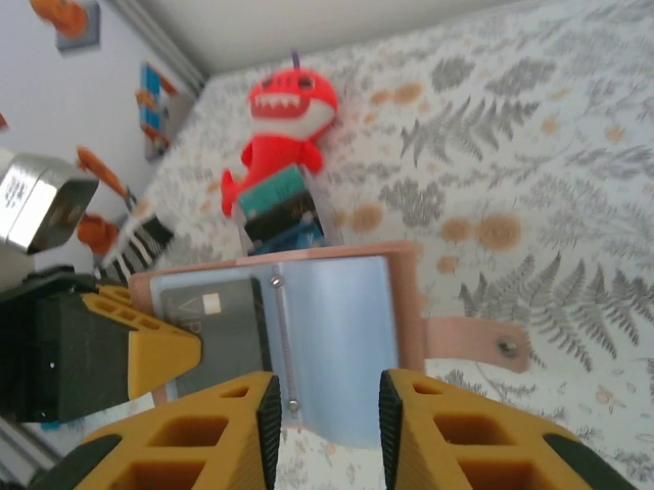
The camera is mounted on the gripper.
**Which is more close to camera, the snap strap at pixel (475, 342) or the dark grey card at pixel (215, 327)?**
snap strap

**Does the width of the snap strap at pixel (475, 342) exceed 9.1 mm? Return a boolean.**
true

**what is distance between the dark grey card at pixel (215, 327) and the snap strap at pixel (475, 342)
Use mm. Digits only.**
135

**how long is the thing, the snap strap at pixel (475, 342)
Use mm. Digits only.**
47

